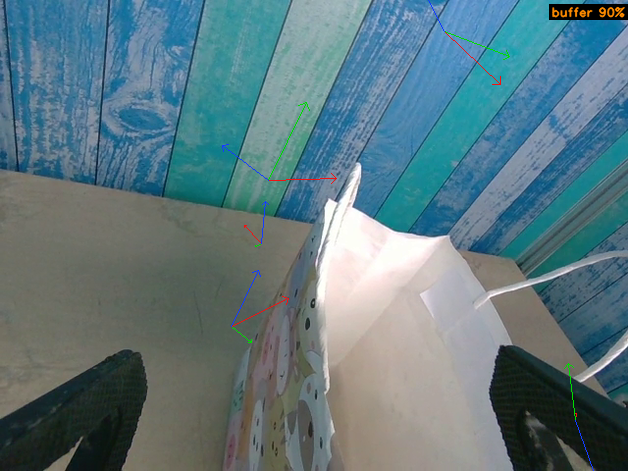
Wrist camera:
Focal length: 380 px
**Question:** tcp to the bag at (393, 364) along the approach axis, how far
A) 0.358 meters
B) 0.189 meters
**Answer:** B

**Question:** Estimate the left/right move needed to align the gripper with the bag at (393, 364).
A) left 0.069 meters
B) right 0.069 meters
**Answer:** B

